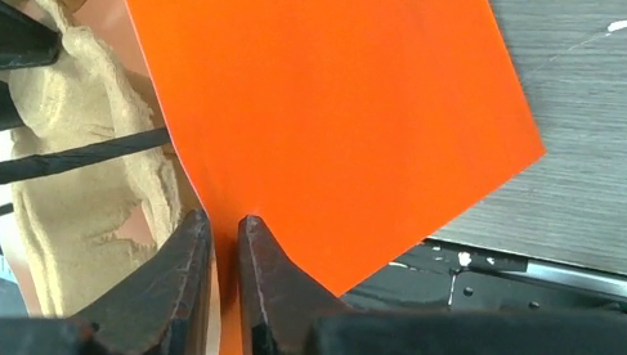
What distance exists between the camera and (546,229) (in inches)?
15.08

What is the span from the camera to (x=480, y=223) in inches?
15.58

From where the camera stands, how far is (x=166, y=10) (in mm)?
147

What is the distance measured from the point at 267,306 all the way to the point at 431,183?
16.0 centimetres

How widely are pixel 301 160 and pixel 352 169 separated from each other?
2.6 centimetres

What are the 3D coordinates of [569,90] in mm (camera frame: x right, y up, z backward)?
(156, 54, -366)

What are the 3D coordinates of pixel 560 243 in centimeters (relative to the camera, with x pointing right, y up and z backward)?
(15.6, -4.2, -38.2)

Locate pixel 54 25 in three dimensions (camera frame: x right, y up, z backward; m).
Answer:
(-0.086, 0.051, -0.173)

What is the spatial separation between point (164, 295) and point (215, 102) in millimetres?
74

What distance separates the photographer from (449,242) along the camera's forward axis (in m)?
0.405

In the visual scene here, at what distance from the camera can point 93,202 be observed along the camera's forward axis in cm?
20.2

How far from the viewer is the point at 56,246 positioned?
0.619 ft

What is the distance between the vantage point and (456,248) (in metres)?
0.404

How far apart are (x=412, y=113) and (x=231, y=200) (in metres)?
0.112

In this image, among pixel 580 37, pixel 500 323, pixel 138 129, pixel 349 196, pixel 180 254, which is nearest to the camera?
pixel 500 323

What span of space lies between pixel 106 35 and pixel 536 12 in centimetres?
28.8

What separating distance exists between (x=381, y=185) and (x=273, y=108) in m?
0.057

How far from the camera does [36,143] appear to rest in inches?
7.81

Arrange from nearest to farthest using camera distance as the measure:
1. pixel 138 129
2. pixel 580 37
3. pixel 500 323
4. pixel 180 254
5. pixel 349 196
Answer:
pixel 500 323 < pixel 180 254 < pixel 138 129 < pixel 349 196 < pixel 580 37

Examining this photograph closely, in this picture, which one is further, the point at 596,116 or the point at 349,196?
the point at 596,116

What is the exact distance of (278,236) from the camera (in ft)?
0.517

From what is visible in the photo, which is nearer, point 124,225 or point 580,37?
point 124,225

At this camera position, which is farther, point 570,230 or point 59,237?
point 570,230
